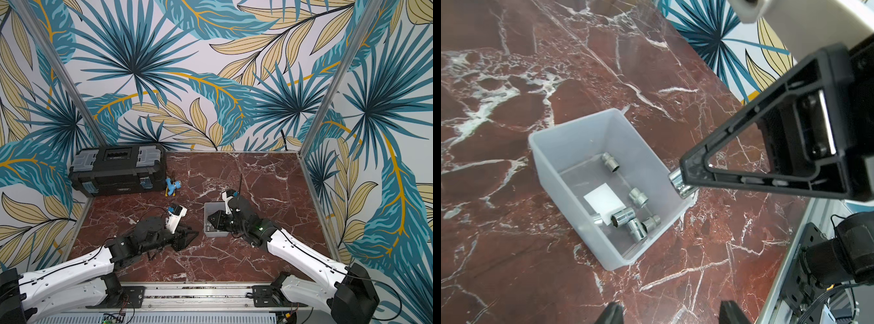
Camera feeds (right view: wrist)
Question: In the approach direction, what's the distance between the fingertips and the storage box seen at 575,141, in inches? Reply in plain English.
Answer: Along where the gripper points, the separation between its tips and the storage box seen at 575,141 is 7.2 inches.

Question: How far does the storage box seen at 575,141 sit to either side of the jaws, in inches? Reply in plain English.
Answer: Seen from the wrist camera, the storage box seen at 575,141 is offset from the fingertips by 4.3 inches left.

